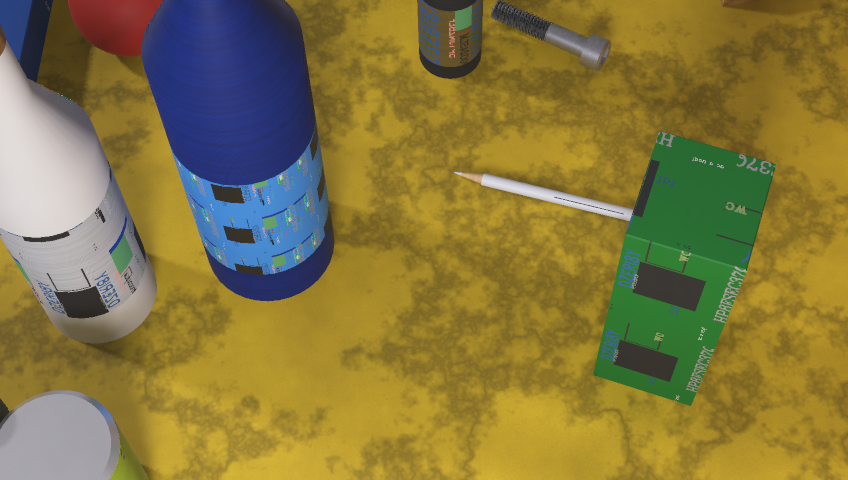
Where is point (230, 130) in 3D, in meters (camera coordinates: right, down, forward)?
(-0.105, -0.059, 0.760)

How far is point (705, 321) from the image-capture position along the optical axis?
2.624ft

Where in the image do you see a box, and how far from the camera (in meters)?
(681,265), 0.754 meters

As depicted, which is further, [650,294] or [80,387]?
[80,387]

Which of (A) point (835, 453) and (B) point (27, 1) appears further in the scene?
(B) point (27, 1)

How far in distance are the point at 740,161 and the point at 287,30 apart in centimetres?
25.6

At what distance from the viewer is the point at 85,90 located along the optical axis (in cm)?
103.2

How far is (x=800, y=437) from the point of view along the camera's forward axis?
2.941ft

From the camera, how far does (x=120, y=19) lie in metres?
0.986

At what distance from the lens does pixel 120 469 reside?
79.4 centimetres

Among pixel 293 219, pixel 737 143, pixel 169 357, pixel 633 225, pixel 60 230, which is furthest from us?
pixel 737 143

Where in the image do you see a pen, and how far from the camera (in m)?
[550, 195], 0.974 m

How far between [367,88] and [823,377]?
0.380 metres

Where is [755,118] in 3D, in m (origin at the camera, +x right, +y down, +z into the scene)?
(0.238, -0.087, 1.010)

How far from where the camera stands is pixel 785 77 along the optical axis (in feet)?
3.367

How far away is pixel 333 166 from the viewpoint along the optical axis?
3.272 ft

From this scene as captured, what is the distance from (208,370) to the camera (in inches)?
36.43

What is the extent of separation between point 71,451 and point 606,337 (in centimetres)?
32.4

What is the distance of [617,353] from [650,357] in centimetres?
2.2
